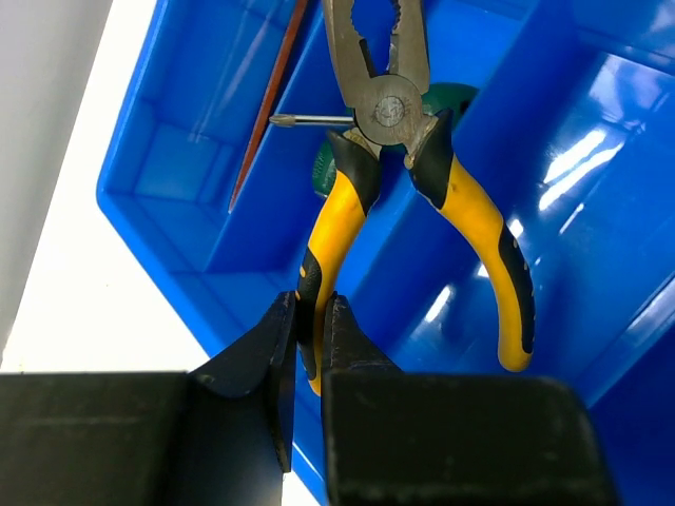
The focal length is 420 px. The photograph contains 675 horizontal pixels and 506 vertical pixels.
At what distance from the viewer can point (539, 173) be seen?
0.175 m

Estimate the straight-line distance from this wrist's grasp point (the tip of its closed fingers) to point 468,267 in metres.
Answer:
0.084

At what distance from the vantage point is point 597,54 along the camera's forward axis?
161mm

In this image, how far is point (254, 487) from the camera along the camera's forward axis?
2.61 inches

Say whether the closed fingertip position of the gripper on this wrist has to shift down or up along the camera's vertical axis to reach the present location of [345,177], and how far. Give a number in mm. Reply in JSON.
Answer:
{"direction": "up", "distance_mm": 39}

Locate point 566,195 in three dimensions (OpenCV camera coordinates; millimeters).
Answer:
(98, -25, 169)

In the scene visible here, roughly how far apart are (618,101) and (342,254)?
12.9cm

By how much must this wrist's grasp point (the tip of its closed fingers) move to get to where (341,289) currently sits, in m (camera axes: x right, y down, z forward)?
(0.012, 0.002, 0.087)

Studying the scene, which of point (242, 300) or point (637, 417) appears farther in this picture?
point (242, 300)

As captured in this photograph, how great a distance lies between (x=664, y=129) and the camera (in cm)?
15.1

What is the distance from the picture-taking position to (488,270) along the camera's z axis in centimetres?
12.9

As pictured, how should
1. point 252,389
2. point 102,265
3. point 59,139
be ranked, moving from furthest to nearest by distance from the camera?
point 59,139 → point 102,265 → point 252,389

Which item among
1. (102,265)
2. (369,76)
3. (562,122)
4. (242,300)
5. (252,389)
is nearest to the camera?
(252,389)

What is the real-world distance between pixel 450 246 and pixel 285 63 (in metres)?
0.158

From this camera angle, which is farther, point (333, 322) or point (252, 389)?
point (333, 322)

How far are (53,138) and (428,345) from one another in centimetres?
50.9

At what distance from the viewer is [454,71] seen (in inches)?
7.80

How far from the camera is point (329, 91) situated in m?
0.206

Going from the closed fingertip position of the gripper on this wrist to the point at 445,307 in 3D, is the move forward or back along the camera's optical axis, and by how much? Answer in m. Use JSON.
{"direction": "forward", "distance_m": 0.050}

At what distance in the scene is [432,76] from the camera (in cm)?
20.4

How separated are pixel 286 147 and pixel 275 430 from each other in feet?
0.540

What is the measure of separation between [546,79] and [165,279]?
19.1 centimetres

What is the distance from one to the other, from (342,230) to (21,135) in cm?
51.6

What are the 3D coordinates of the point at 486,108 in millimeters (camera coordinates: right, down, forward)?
(58, -55, 151)

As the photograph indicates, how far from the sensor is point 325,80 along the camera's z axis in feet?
0.658

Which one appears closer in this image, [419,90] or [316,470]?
[419,90]

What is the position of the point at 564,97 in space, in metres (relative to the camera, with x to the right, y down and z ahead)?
(0.097, -0.066, 0.168)
